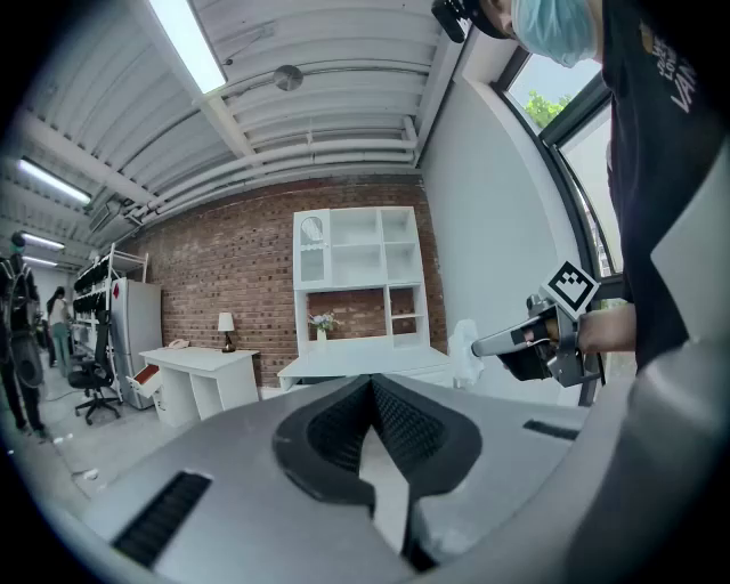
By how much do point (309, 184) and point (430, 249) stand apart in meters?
1.495

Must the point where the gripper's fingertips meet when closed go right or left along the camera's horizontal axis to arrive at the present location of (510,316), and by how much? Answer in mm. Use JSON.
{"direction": "right", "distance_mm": 828}

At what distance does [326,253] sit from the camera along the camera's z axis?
1285mm

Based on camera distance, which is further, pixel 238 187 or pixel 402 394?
pixel 238 187

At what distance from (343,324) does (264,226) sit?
1329mm

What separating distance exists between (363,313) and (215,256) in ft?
5.825

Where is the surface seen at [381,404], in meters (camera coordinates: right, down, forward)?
(0.008, 0.066, 0.089)

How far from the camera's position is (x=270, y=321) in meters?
1.527

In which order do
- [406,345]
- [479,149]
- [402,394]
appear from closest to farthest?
[402,394] < [479,149] < [406,345]

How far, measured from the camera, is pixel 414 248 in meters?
1.387

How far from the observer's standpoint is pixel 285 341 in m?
1.516

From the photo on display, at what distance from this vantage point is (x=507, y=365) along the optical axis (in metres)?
0.214

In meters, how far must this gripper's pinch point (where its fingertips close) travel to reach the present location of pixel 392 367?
0.909

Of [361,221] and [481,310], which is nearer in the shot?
[481,310]

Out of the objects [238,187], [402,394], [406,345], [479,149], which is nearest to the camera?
[402,394]

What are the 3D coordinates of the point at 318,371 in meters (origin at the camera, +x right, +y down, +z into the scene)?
(-0.275, 0.465, 0.918)

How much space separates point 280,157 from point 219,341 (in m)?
2.037

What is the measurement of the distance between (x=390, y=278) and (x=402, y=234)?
0.459 metres

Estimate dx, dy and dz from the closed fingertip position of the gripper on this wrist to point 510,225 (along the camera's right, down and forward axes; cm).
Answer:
(79.0, -41.6, 65.4)

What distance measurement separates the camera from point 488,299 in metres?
1.020

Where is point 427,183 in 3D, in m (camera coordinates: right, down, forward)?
(0.671, -1.198, 1.686)

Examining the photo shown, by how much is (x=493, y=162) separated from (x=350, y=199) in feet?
4.370

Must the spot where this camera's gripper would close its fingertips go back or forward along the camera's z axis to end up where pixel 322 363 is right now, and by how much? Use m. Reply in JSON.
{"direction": "forward", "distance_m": 0.963}

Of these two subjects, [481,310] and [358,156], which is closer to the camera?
[481,310]

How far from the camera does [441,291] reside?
64.74 inches

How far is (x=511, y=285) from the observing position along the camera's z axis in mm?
814

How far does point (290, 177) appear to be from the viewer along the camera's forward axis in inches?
64.72
